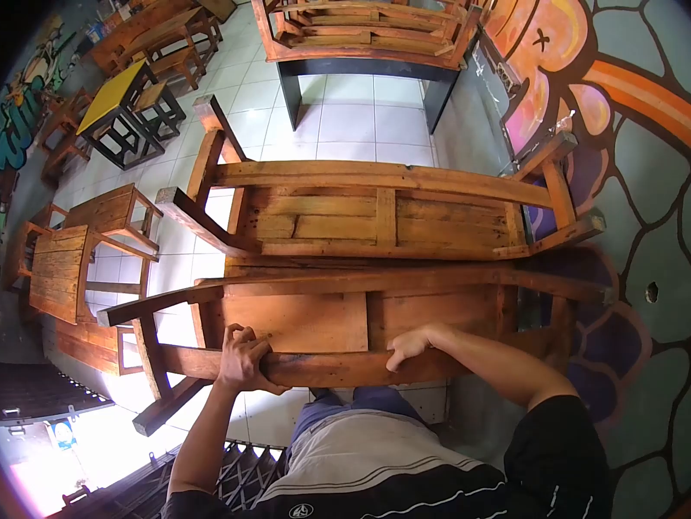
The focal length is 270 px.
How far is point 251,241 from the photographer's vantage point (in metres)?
0.733

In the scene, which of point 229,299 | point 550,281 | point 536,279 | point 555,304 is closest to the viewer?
point 555,304

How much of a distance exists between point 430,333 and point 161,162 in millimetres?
2492

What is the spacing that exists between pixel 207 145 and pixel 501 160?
1044 mm

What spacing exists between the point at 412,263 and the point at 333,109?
1.597 meters

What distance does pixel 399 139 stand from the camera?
1.790m

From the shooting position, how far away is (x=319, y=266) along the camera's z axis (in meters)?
0.804

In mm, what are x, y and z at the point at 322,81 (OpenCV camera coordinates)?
(-230, -1523, 1902)

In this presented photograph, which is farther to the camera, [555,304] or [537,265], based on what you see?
[537,265]

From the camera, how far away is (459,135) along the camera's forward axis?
1.336m

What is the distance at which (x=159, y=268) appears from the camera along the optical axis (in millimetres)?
1642

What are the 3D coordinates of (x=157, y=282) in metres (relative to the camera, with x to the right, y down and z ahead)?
(-1.463, 0.159, 1.669)

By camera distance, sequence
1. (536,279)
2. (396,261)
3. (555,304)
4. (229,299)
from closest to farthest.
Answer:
(555,304), (536,279), (229,299), (396,261)

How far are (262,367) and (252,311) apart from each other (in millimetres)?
287

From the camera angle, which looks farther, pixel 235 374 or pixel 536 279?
pixel 536 279

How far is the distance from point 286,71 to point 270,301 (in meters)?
1.376

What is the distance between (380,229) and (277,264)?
1.113ft

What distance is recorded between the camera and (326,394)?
132.5 centimetres

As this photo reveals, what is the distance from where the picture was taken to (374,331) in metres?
0.725

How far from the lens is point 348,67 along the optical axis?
1.503 meters

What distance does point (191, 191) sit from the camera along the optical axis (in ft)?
1.707

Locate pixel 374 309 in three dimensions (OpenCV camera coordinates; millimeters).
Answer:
(80, 136, 713)

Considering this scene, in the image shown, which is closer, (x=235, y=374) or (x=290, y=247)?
(x=235, y=374)
